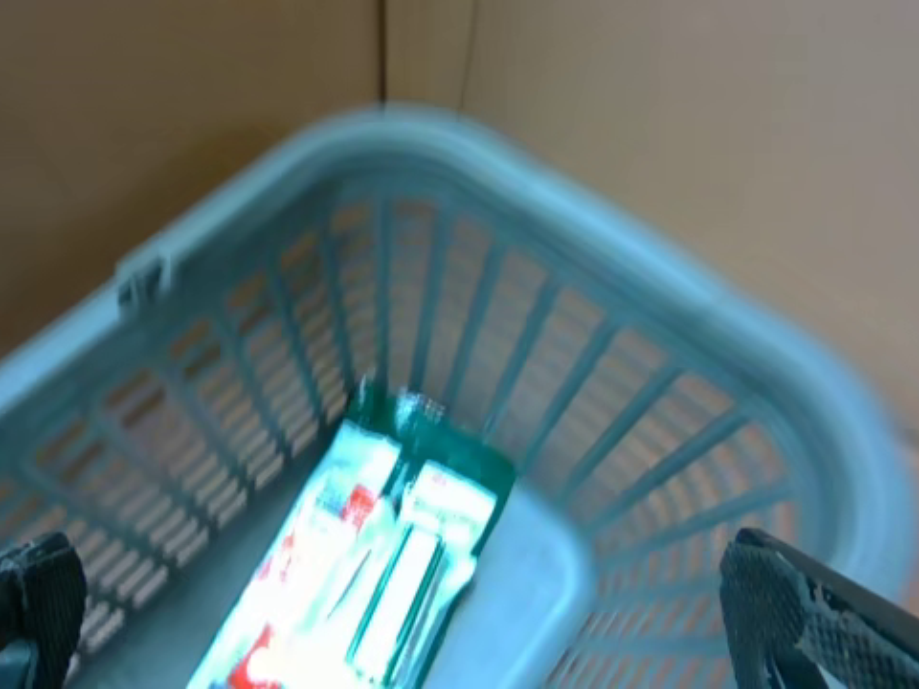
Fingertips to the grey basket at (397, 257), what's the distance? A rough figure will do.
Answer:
It's 11 inches.
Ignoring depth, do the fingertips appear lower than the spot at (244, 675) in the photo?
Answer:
No.
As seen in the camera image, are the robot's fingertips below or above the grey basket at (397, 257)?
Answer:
In the camera image, the robot's fingertips are below the grey basket at (397, 257).
